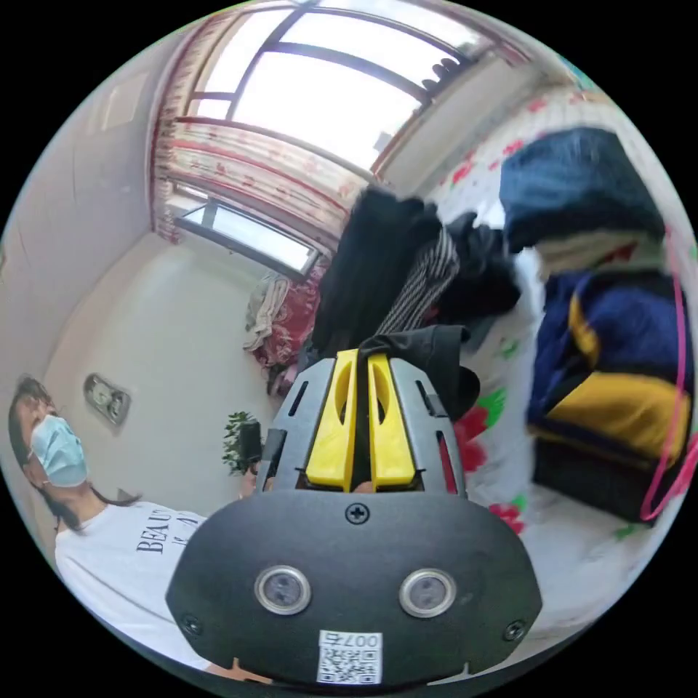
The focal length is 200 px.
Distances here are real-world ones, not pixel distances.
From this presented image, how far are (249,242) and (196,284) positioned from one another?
2.285 feet

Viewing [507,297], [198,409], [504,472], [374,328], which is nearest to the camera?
[504,472]

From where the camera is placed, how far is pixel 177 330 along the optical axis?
4.528ft

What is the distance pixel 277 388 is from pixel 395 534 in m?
1.587

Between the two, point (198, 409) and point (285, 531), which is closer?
point (285, 531)

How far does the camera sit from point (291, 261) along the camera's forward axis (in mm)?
1539

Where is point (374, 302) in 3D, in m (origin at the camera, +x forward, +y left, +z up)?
(0.431, -0.059, 0.115)

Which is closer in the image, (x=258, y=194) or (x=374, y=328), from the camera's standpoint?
(x=374, y=328)

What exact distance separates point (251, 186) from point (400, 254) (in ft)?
5.413

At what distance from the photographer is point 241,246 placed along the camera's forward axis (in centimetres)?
135.3

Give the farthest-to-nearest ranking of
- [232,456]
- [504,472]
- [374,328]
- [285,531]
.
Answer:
[232,456] → [374,328] → [504,472] → [285,531]

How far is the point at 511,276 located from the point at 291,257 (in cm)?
162.9

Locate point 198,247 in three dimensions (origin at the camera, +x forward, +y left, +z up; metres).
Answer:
(1.673, 1.599, 1.168)

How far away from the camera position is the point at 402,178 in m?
1.125

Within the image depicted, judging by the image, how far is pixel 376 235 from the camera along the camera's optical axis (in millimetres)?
333

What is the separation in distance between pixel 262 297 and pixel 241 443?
1.105 meters

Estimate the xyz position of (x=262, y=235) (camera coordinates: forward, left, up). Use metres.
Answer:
(1.538, 0.748, 1.069)

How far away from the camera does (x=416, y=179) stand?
1.107 m

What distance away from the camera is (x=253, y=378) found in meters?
1.596

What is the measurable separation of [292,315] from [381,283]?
3.844ft

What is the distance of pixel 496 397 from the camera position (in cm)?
30.5

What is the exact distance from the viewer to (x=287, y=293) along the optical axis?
150.3 cm
